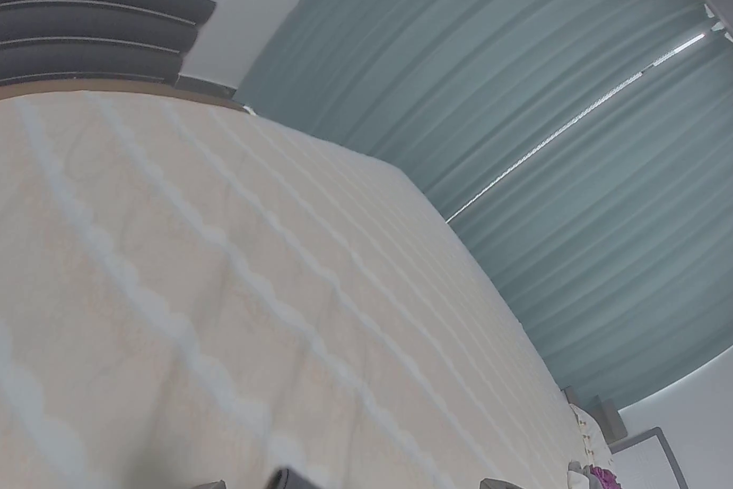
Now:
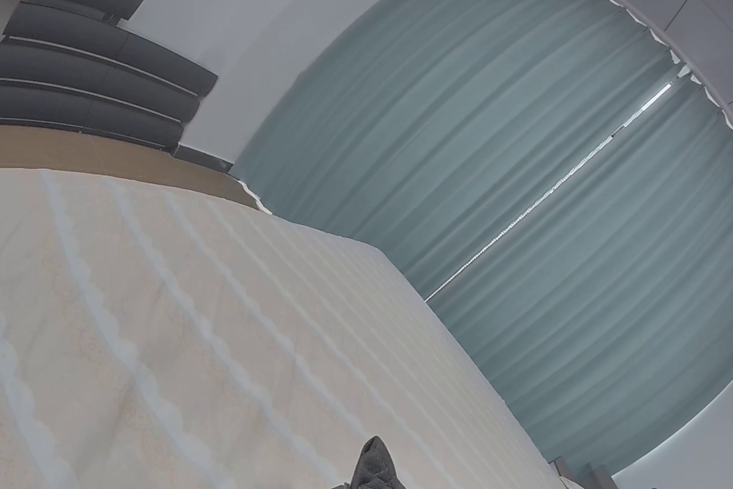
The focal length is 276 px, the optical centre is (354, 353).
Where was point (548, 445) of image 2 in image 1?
[560, 374]
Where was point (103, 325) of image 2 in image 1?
[188, 213]
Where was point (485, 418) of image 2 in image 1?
[505, 334]
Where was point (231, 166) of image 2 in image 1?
[234, 92]
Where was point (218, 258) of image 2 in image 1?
[268, 165]
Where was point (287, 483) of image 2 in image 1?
[363, 349]
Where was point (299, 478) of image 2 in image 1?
[371, 347]
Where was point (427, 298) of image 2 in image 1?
[449, 218]
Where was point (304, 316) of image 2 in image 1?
[350, 220]
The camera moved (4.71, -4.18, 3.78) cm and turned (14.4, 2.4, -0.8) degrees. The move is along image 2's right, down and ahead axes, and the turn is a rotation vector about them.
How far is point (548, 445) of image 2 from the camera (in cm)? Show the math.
In image 1: (560, 374)
Lens distortion: too large to triangulate
Estimated depth ≈ 141.1 cm
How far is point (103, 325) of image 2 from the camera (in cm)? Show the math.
In image 1: (188, 213)
Lens distortion: too large to triangulate
Estimated depth ≈ 15.4 cm
